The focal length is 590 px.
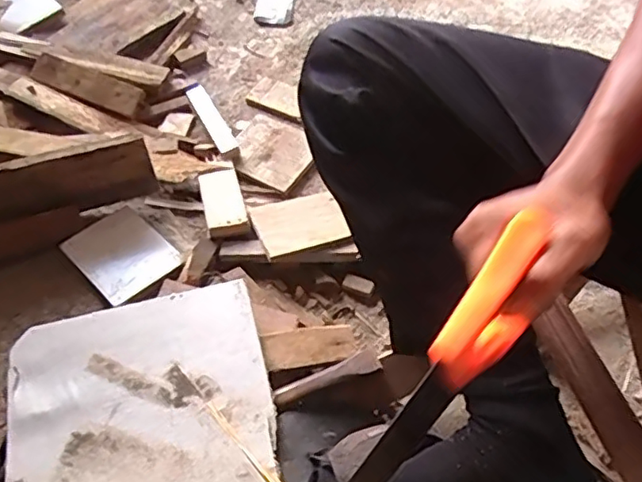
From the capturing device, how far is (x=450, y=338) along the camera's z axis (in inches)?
13.00

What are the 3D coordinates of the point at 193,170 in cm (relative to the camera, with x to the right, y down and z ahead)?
(-18.5, -10.3, 86.2)

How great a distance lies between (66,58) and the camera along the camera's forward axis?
96.5 cm

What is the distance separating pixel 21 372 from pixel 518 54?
0.589 meters

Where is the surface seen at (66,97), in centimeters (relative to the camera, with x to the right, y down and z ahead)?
(-39.3, -22.2, 91.6)

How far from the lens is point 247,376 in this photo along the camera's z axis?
0.608 metres

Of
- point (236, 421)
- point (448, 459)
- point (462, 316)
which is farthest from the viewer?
point (236, 421)

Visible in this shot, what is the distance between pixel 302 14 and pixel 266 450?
0.862 meters

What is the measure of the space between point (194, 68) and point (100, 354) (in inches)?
22.97

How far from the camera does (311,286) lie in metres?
0.752

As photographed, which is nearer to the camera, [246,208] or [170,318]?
[170,318]

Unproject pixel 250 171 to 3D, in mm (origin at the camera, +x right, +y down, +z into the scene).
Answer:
(-104, -103, 879)

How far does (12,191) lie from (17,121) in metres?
0.223

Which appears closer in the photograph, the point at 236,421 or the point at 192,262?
the point at 236,421

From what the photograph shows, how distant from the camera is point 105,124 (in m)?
0.918

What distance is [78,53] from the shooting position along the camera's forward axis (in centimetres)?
98.5

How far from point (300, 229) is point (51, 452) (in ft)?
1.240

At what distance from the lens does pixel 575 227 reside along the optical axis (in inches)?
13.55

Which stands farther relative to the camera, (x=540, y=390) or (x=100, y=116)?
(x=100, y=116)

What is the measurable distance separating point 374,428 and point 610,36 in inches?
34.79

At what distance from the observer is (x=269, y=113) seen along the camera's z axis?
37.89 inches

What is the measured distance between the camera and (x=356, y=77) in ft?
1.761

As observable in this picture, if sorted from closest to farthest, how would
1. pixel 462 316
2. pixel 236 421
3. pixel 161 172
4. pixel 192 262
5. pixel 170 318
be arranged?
pixel 462 316 → pixel 236 421 → pixel 170 318 → pixel 192 262 → pixel 161 172
